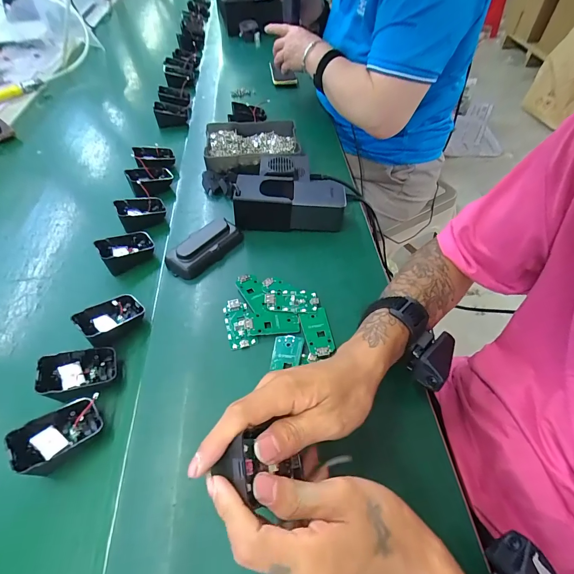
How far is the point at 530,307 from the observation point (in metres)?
0.363

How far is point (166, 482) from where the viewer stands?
289 mm

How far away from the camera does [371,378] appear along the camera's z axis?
10.38 inches

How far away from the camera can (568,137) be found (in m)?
0.258

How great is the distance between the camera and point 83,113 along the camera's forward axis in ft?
3.061

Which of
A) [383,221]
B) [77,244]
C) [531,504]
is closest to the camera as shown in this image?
[531,504]

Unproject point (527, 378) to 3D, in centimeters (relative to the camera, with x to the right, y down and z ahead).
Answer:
(28.4, 10.8, 38.8)

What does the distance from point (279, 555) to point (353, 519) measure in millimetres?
49

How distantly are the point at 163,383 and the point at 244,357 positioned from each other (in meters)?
0.088

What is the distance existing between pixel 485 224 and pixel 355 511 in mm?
288

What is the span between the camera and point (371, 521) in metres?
0.194

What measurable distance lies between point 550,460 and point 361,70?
60.5 cm

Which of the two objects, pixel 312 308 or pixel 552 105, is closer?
pixel 312 308

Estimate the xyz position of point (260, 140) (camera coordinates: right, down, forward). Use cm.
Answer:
(-4.8, -26.6, 59.7)

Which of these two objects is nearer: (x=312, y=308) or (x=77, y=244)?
(x=312, y=308)

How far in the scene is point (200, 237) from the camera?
445mm

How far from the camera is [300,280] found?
0.426m

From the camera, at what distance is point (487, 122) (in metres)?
2.190

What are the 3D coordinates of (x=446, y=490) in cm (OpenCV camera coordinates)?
(14.4, 18.4, 29.6)

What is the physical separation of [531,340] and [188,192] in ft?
1.723

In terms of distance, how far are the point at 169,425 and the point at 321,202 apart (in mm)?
325

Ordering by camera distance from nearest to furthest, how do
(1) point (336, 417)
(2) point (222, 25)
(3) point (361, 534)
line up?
(3) point (361, 534) < (1) point (336, 417) < (2) point (222, 25)

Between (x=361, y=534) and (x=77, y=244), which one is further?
(x=77, y=244)
